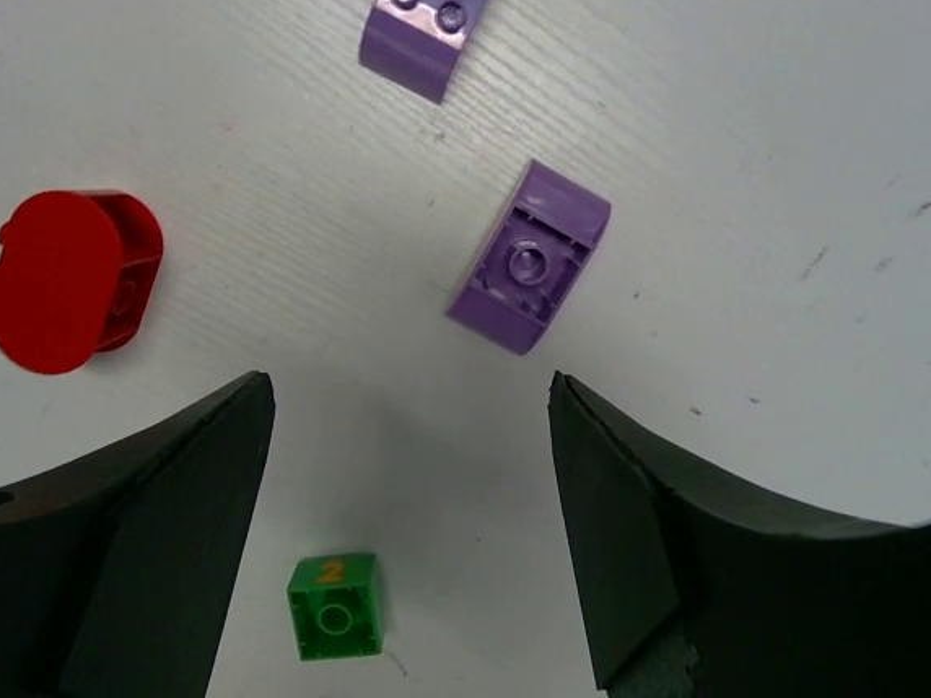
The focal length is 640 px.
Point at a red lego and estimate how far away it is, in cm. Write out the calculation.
Location: (72, 275)
Edges: (74, 192), (74, 368)
Apparent size = 368 - 192 = 176 px
Actual size ≈ 5.8 cm
Depth = focal length × actual size / apparent size = 640 × 5.8 / 176 = 21.1 cm
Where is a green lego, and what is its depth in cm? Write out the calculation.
Location: (332, 591)
Edges: (331, 557), (339, 656)
Apparent size = √((339 - 331)² + (656 - 557)²) = 99 px
Actual size ≈ 3.7 cm
Depth = focal length × actual size / apparent size = 640 × 3.7 / 99 = 23.9 cm
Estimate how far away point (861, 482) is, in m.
0.247
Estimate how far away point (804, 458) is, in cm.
24.6
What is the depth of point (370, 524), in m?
0.256
